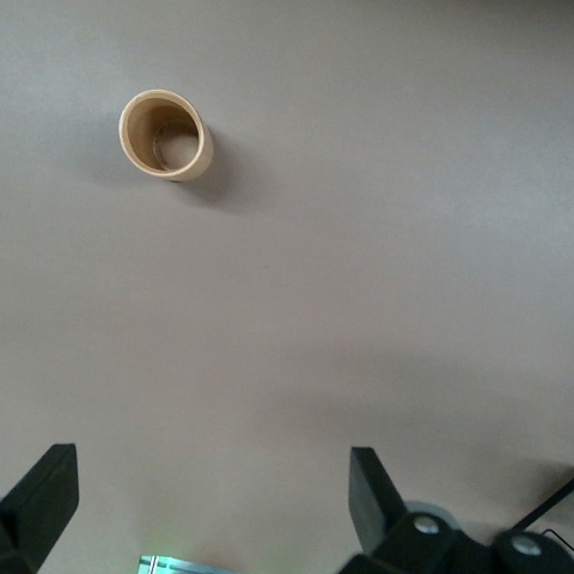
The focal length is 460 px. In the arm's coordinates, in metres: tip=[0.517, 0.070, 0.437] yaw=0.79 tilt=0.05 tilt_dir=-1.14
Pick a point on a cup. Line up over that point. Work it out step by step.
Cup: at (165, 136)
Spot straight below the gripper: (243, 282)
Offset right in the picture ≈ -0.086 m
Offset up in the picture ≈ 0.175 m
Picture right, in the arm's axes = (cos(yaw), sin(yaw)) = (cos(0.79), sin(0.79)) = (0.704, 0.710)
Picture up, in the arm's axes = (-sin(yaw), cos(yaw)) = (-0.710, 0.704)
Move = offset right × picture right + offset up × picture up = -0.086 × (0.704, 0.710) + 0.175 × (-0.710, 0.704) = (-0.185, 0.062) m
Goal = tip + move = (0.517, 0.070) + (-0.185, 0.062) = (0.332, 0.132) m
Length of the move = √((-0.185)² + 0.062²) = 0.195 m
Already lined up (within 0.02 m)? 0.195 ≥ 0.02, so no
